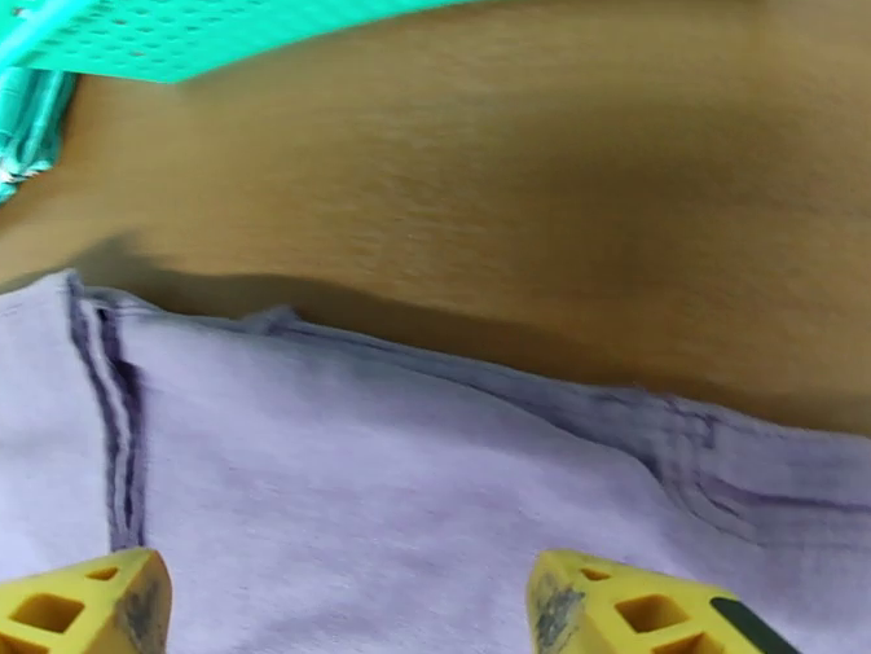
Q: what's the side-to-side gap from the fingers to the teal garment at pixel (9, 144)
(A) right 21.4 cm
(B) left 21.4 cm
A: (B)
Q: If the gripper moves 14 cm in the direction it points, is it still short of the teal garment, or not?
(A) No
(B) Yes
A: (B)
